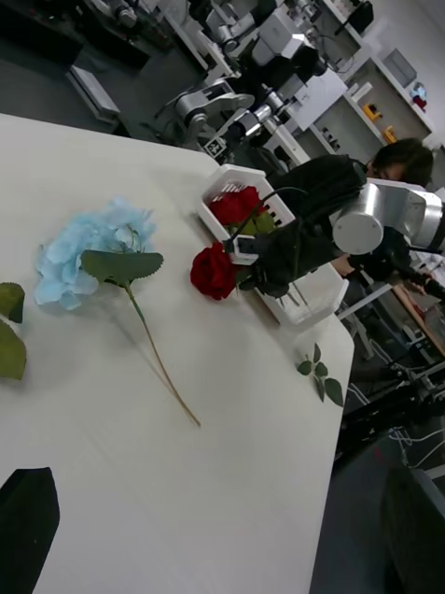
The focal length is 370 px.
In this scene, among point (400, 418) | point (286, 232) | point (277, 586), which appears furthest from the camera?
point (400, 418)

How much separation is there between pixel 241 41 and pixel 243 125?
23.03 inches

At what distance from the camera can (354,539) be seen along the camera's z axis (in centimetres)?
189.1

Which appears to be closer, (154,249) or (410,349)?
(154,249)

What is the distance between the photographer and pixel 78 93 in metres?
2.411

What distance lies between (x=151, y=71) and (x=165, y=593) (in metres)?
4.559

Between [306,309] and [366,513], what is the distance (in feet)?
6.094

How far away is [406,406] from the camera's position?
102.2 centimetres

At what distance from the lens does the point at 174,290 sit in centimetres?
56.9

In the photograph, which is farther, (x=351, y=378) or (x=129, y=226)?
(x=351, y=378)

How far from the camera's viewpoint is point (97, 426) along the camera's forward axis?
34.6 centimetres

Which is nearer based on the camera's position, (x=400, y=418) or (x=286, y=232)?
(x=286, y=232)

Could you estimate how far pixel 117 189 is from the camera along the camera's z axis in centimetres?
61.9

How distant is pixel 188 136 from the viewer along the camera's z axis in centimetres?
218.6

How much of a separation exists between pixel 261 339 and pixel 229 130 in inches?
66.94

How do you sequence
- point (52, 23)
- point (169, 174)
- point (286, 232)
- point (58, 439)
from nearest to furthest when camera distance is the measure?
point (58, 439) < point (286, 232) < point (169, 174) < point (52, 23)

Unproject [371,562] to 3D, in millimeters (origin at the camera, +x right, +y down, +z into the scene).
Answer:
(772, 1376, 1875)

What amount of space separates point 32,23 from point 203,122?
46.28 inches

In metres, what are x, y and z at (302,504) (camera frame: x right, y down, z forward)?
(0.109, 0.283, 0.495)

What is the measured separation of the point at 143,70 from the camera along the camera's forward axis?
146.34 inches

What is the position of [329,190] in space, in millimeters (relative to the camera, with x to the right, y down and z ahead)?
(149, -149, 507)

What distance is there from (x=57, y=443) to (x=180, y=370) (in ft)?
0.618

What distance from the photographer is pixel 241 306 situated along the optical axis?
0.699 metres
